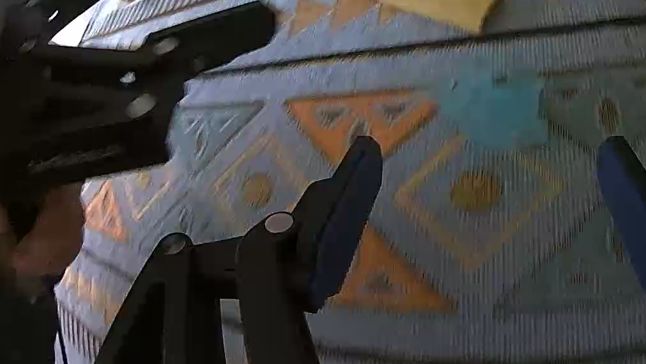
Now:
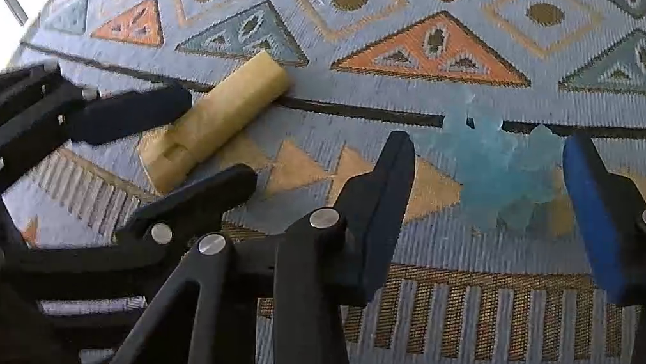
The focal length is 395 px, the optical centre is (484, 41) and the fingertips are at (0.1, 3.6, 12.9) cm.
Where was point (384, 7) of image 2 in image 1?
[290, 200]
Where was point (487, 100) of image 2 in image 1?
[407, 338]
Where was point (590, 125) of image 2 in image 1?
[539, 359]
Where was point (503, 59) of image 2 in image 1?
[424, 275]
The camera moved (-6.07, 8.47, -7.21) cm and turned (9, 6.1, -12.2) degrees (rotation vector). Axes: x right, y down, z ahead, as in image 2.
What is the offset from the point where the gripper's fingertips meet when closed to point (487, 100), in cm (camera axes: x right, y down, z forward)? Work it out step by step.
Same point in image 1: (407, 338)
Lens distortion: too large to triangulate
Estimated depth ≈ 16.0 cm
Right of the camera = (x - centre x) × depth / focal length = (487 - 484) × 16.0 / 395 = 0.1 cm
Down from the camera = (y - centre y) × depth / focal length = (100 - 41) × 16.0 / 395 = 2.4 cm
From the fingertips = (right, down, depth) - fingertips = (0.1, 2.4, 16.0) - (0.1, 3.6, 12.9) = (0.0, -1.2, 3.1) cm
Between the fingers? no
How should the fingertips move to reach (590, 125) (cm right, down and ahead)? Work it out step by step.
Same point in image 1: (539, 359)
Lens distortion: too large to triangulate
Estimated depth ≈ 15.4 cm
Right of the camera ≈ 4.3 cm
Down from the camera ≈ 3.4 cm
From the fingertips = (right, down, depth) - fingertips = (4.3, 3.4, 15.4) - (0.1, 3.6, 12.9) = (4.2, -0.2, 2.5) cm
Between the fingers? no
